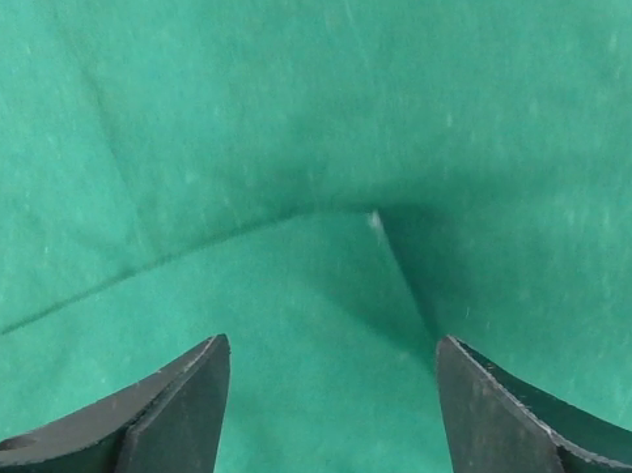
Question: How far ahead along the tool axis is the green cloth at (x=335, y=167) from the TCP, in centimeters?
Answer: 5.5 centimeters.

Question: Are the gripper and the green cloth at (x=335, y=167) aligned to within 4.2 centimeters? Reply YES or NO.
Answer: YES.

